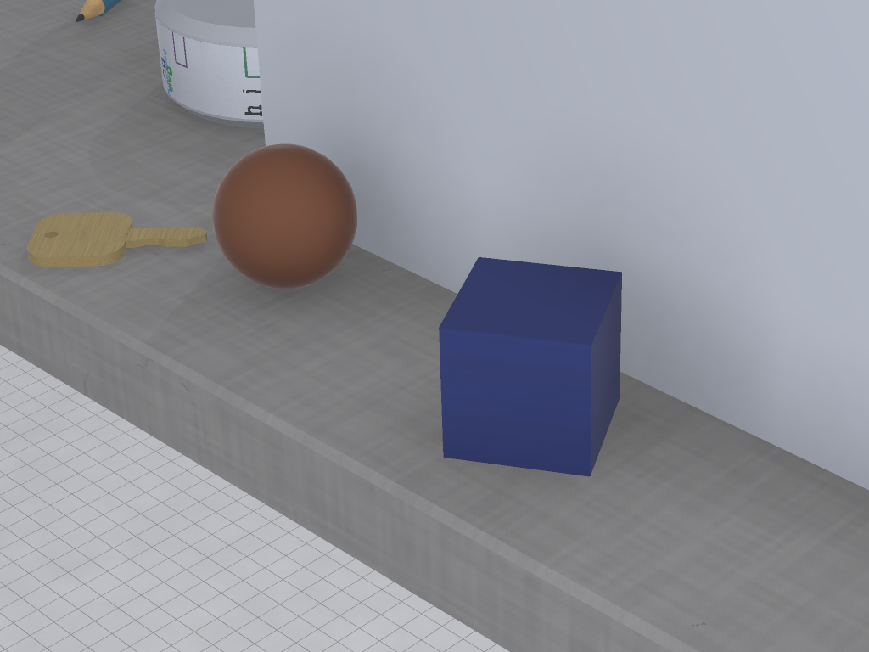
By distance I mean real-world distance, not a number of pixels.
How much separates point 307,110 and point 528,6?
10.3cm

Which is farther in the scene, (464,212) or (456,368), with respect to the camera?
(464,212)

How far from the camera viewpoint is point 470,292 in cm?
44.7

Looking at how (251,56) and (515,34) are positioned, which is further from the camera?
(251,56)

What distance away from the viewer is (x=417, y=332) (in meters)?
0.503

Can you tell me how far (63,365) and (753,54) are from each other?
0.225 metres

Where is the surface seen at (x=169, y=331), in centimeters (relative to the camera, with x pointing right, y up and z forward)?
(-7.1, -0.1, 50.7)

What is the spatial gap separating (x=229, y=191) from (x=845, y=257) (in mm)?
174

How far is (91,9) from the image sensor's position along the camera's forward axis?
71.0 centimetres

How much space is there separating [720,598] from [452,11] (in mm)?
168

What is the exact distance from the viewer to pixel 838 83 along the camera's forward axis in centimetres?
39.7

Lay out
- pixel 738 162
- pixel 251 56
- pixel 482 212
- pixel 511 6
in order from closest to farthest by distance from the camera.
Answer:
pixel 738 162
pixel 511 6
pixel 482 212
pixel 251 56

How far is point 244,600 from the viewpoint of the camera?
190.3 cm

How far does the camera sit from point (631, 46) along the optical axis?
438mm

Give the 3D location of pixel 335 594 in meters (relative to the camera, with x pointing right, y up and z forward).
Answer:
(-0.099, -0.270, 1.907)

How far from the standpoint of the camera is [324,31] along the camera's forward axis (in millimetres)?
522

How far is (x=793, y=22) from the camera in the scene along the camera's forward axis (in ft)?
1.313
